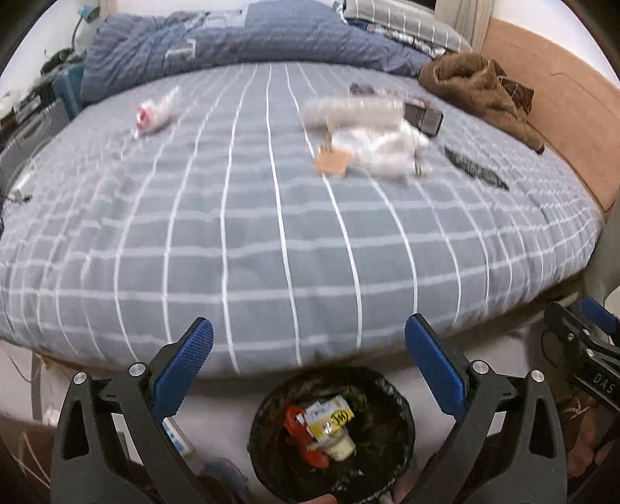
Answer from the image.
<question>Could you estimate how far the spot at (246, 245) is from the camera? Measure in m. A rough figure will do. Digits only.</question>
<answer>0.18</answer>
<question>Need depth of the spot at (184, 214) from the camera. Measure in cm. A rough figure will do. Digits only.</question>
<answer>19</answer>
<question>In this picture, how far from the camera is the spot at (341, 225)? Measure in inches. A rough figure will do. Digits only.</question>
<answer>7</answer>
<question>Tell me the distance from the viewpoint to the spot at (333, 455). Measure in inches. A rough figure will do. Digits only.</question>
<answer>16</answer>
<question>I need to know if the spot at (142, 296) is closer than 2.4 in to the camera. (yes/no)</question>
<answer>No</answer>
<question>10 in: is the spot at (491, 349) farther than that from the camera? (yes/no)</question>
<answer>Yes</answer>
